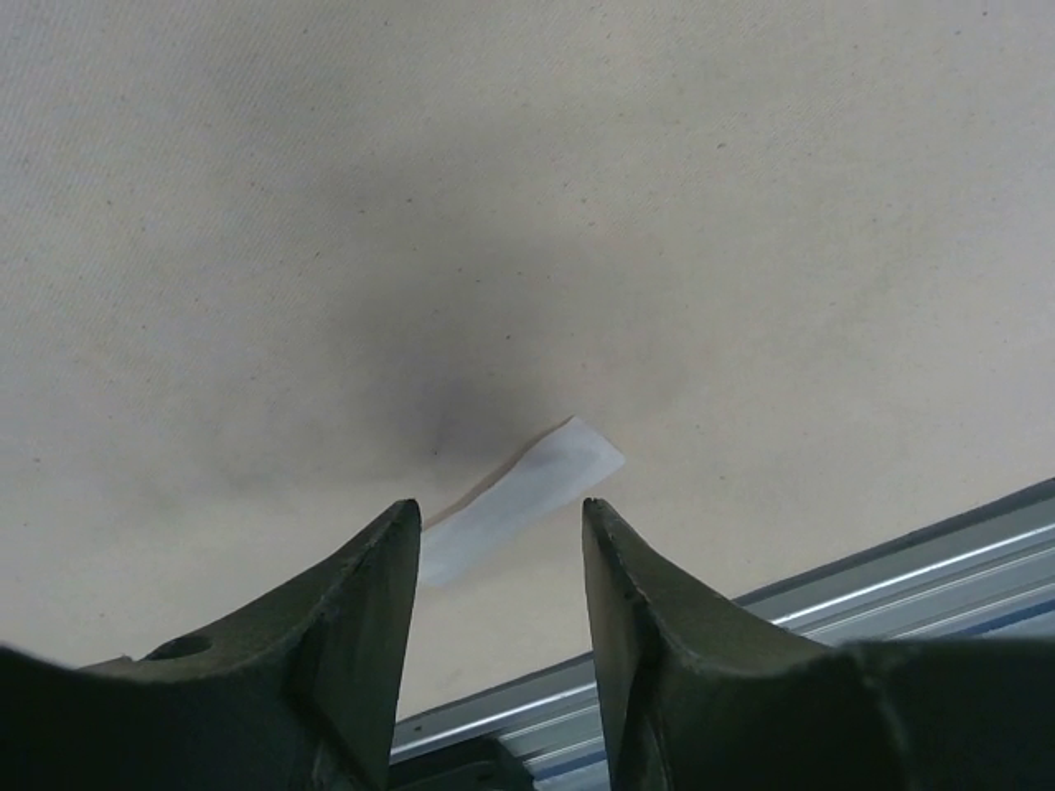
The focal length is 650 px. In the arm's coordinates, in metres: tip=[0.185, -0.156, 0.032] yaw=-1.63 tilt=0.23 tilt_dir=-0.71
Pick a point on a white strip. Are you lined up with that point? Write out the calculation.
White strip: pixel (572, 457)
Where the gripper would land: (494, 453)
Gap right in the image: about 0.020 m
Gap up in the image: about -0.003 m
Image right, in the arm's axes = (cos(yaw), sin(yaw)) = (cos(-1.63), sin(-1.63)) = (-0.059, -0.998)
Image up, in the arm's axes = (-sin(yaw), cos(yaw)) = (0.998, -0.059)
Move = gap right * image right + gap up * image up = 0.020 * (-0.059, -0.998) + (-0.003) * (0.998, -0.059) = (-0.004, -0.020) m
Goal = tip + move = (0.185, -0.156) + (-0.004, -0.020) = (0.181, -0.176) m
Distance to move = sqrt((-0.004)^2 + (-0.020)^2) = 0.02040 m
Lined up (within 0.02 m)? 0.02040 >= 0.02, so no
